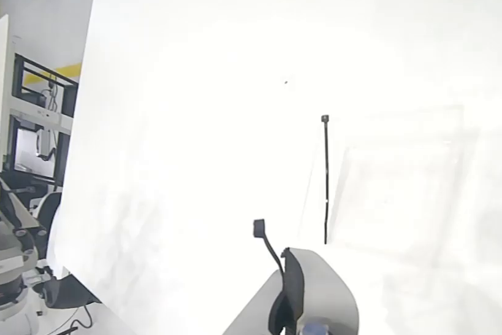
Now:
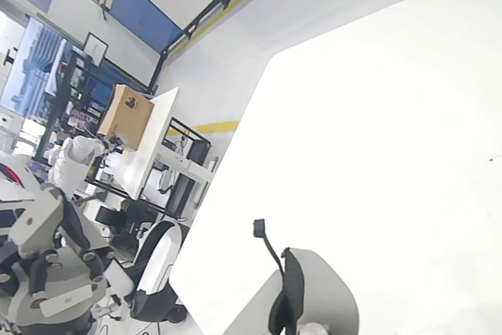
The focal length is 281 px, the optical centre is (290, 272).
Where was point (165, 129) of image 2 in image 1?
[11, 76]
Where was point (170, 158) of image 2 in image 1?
[32, 114]
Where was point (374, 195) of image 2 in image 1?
[209, 128]
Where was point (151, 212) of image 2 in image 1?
[38, 185]
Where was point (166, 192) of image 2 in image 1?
[49, 157]
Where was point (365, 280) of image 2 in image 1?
[213, 213]
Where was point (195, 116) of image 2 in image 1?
[59, 54]
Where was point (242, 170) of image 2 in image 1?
[95, 117]
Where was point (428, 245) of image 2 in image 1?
[252, 170]
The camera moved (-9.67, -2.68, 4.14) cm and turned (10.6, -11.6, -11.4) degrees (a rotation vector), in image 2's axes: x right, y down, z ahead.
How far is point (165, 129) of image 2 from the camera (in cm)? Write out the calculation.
Match in image 1: (11, 76)
Lens distortion: too large to triangulate
Depth by eye ≈ 141.9 cm
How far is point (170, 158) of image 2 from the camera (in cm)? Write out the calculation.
Match in image 1: (32, 114)
Lens distortion: too large to triangulate
Depth by eye ≈ 151.4 cm
